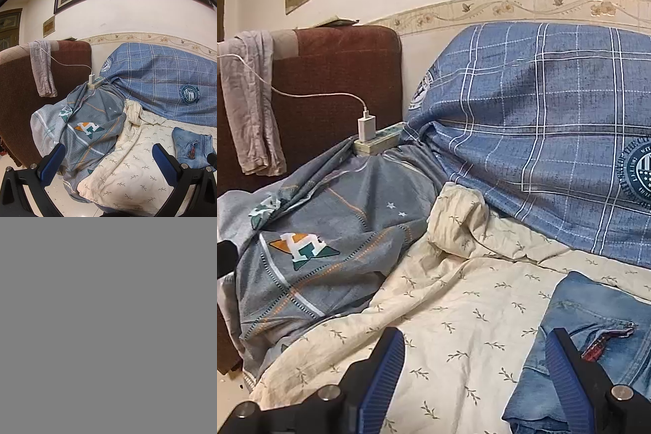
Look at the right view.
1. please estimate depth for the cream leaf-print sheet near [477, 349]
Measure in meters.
The cream leaf-print sheet near [477, 349] sits about 0.344 m away.
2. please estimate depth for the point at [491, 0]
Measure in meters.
The point at [491, 0] sits about 0.772 m away.
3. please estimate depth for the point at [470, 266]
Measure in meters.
The point at [470, 266] sits about 0.496 m away.
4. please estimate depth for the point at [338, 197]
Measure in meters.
The point at [338, 197] sits about 0.536 m away.
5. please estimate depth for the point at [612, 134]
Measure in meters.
The point at [612, 134] sits about 0.482 m away.
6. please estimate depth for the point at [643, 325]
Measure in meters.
The point at [643, 325] sits about 0.267 m away.
